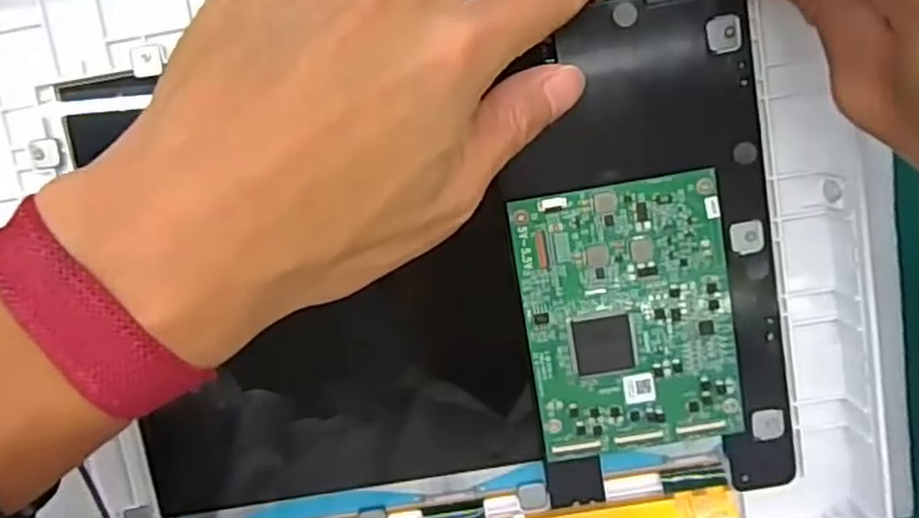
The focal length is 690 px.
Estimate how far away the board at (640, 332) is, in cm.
24.2
